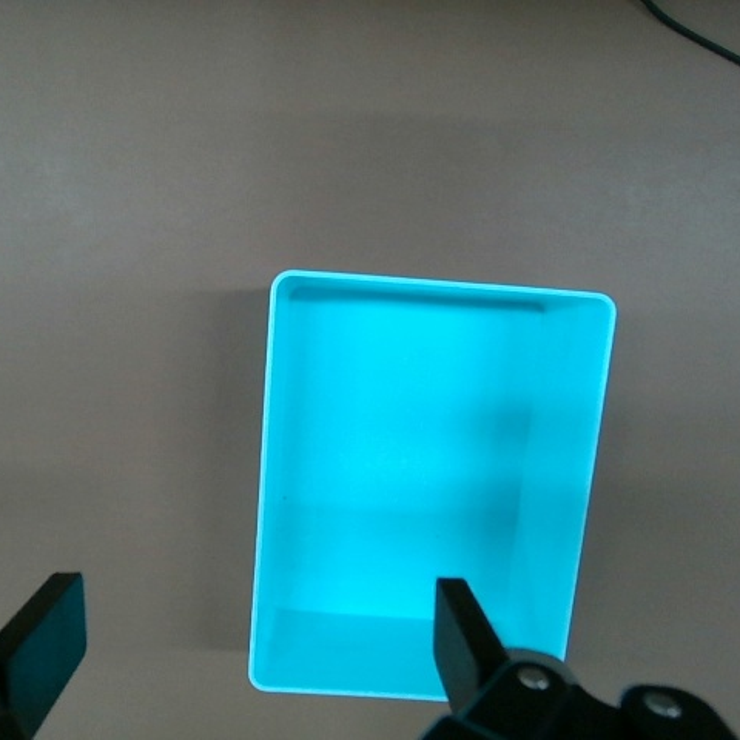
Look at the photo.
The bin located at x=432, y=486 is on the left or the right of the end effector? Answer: right
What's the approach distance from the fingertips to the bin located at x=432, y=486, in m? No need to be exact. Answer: 0.36
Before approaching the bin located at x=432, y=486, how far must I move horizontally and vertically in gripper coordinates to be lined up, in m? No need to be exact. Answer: right by 0.13, then down by 0.09
